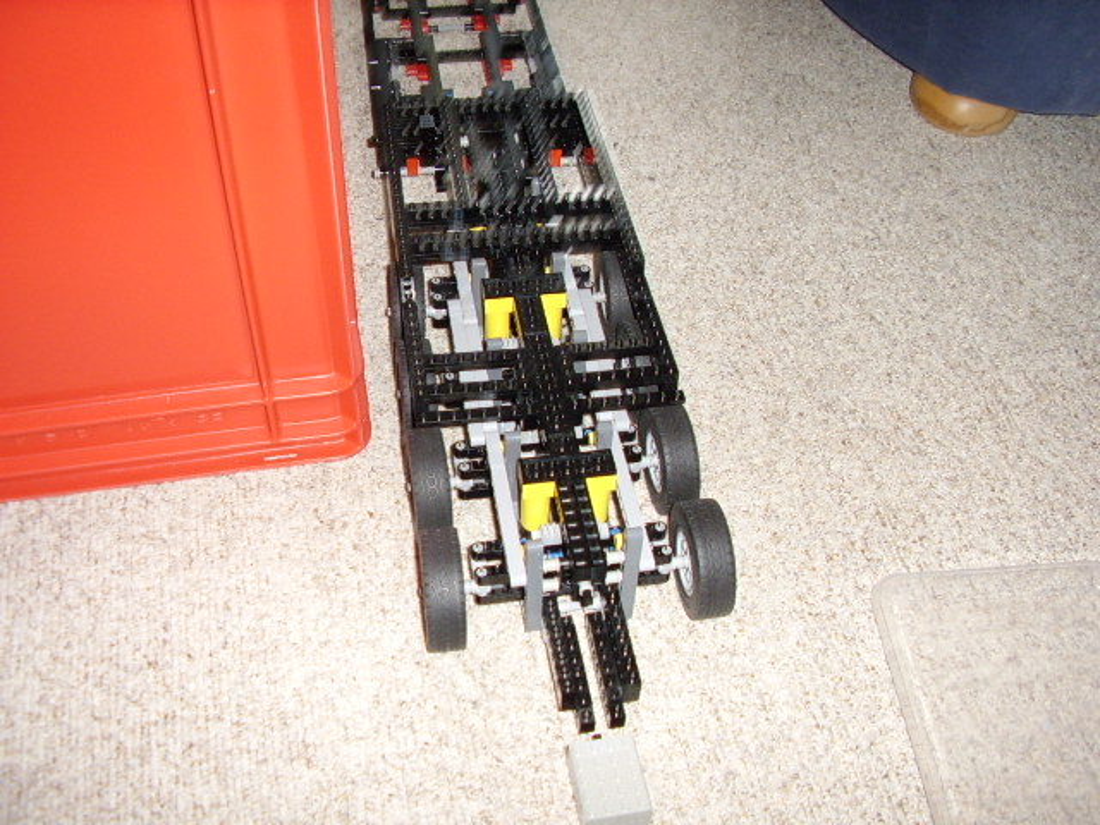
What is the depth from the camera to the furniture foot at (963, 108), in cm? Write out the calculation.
Edge pixels: (908, 87), (1009, 125)
True size across the view ≈ 10.3 cm
Apparent size = sqrt((1009 - 908)^2 + (125 - 87)^2) = 108 px
Focal length ≈ 950 px
Depth = focal length * true size / apparent size = 950 * 10.3 / 108 = 90.6 cm
